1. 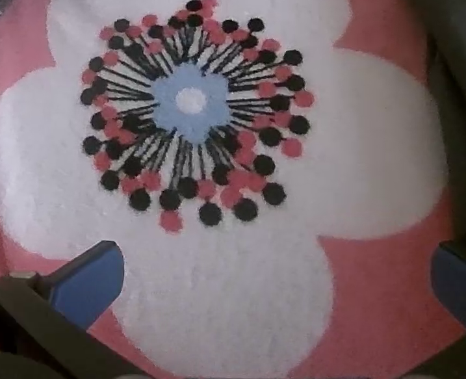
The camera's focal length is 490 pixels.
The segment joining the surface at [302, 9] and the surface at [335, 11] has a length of 0.019 m.
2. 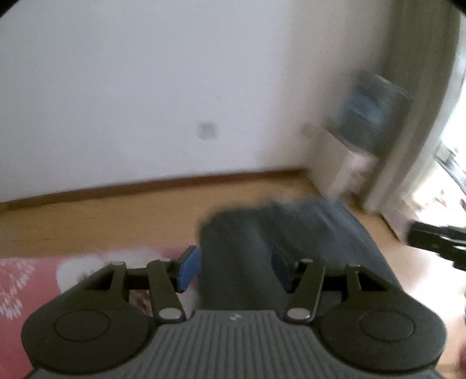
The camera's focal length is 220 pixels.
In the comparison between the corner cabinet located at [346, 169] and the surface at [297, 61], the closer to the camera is the surface at [297, 61].
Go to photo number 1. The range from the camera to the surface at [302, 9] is 0.259 m.
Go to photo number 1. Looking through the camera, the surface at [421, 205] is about 0.200 m away.
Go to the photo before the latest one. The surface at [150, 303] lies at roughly 0.197 m from the camera.
